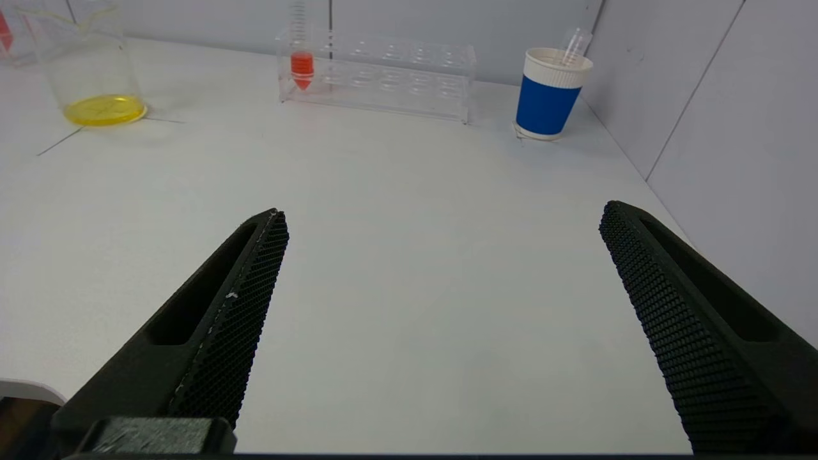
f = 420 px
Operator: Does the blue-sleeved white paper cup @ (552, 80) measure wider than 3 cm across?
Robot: Yes
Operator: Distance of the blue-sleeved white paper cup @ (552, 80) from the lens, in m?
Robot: It's roughly 0.46 m from the lens.
